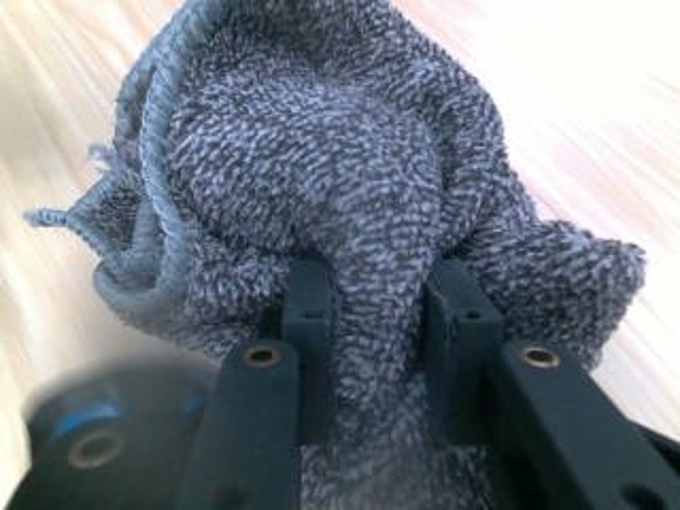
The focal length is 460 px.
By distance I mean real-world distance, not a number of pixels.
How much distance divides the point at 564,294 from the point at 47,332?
0.589 ft

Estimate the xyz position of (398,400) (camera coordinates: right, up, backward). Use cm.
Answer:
(1.1, -2.7, -8.4)

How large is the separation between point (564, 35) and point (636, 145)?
0.089 metres

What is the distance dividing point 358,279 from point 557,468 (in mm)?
43

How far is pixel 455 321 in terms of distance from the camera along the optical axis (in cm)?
7.1

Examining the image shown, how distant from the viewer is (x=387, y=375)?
8.2 centimetres

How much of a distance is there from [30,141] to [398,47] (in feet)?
0.666

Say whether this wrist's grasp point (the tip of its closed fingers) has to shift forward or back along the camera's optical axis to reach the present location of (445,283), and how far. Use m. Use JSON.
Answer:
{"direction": "back", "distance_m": 0.031}

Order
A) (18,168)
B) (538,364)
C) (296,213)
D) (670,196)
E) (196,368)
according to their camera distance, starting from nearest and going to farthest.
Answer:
1. (538,364)
2. (296,213)
3. (196,368)
4. (18,168)
5. (670,196)

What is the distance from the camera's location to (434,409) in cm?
8.0

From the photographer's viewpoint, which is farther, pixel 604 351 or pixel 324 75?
pixel 604 351

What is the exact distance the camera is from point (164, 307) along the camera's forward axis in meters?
0.096

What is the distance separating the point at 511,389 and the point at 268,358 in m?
0.034

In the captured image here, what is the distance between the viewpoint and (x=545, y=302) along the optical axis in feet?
0.274

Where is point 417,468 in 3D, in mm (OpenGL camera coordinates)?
(14, -38, -82)

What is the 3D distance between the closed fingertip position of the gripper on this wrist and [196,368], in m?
0.093

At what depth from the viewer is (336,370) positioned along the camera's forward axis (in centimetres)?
8.1

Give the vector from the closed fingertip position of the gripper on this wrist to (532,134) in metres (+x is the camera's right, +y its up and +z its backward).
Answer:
(0.095, 0.070, -0.132)

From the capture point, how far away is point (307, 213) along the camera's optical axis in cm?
8.7

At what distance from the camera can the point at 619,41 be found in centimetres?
28.8

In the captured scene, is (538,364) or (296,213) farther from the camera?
(296,213)

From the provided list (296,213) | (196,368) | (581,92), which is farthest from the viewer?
(581,92)

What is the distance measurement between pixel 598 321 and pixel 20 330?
0.632 feet

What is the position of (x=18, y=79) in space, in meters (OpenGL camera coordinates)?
(-0.167, 0.091, -0.234)

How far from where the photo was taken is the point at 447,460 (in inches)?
3.24

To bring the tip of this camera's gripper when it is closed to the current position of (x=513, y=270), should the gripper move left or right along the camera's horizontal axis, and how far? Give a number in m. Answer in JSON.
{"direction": "right", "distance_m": 0.025}
